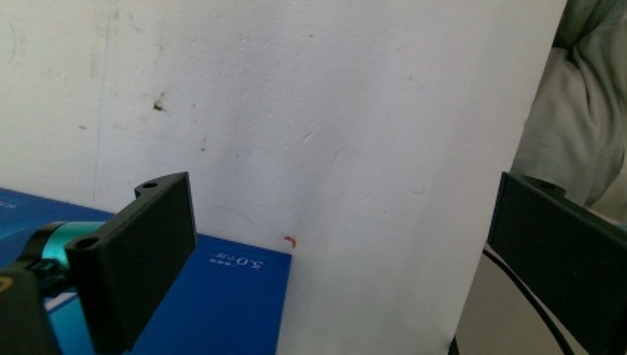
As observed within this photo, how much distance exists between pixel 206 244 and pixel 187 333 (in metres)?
0.086

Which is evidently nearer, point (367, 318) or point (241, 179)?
point (241, 179)

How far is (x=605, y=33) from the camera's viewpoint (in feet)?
1.095

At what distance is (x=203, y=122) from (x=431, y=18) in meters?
0.171

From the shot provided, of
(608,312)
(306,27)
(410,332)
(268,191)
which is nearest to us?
(608,312)

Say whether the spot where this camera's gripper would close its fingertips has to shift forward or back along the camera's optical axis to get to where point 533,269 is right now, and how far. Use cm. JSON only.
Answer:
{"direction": "back", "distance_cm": 2.9}

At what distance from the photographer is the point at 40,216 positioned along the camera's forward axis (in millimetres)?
213

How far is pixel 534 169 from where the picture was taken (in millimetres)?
343

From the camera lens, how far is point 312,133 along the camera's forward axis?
0.751 ft

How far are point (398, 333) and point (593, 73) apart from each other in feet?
1.113

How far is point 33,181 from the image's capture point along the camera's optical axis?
237 mm

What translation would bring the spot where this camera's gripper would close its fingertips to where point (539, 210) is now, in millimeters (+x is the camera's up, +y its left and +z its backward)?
(-1, -49, 31)

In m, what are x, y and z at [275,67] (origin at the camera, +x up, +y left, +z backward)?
(0.076, 0.026, -0.220)

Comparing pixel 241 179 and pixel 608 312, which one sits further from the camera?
pixel 241 179

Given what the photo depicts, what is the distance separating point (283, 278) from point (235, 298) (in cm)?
3.8

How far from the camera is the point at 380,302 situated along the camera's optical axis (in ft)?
0.831

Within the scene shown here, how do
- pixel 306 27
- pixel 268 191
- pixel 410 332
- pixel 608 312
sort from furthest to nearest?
pixel 410 332, pixel 268 191, pixel 306 27, pixel 608 312

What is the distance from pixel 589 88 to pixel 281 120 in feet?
1.083

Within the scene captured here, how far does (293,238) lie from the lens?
24.4cm

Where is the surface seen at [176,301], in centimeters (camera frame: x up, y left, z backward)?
(-6.5, 7.2, -16.9)

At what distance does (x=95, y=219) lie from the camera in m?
0.228

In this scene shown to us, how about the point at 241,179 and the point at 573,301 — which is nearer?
the point at 573,301

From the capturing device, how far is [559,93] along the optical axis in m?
0.334

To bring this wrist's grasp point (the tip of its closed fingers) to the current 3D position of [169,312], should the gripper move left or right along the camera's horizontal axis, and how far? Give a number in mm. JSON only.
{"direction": "left", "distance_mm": 82}

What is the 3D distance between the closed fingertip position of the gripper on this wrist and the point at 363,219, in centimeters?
13.2

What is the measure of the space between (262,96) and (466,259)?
19.6 cm

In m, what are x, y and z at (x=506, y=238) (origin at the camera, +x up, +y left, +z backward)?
(-0.018, -0.057, -0.095)
